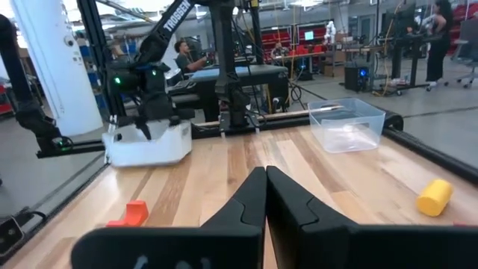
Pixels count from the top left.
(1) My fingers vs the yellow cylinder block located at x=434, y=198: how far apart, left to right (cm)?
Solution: Right 25.4 centimetres.
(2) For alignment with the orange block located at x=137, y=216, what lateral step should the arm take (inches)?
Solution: Left 7.2 inches.
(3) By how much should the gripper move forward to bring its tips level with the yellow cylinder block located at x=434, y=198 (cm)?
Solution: Roughly 18.3 centimetres.
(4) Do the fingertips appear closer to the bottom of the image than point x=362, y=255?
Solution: No.
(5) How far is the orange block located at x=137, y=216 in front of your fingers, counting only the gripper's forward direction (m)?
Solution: Roughly 0.221 metres.
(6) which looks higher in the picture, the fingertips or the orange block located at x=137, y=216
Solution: The fingertips.
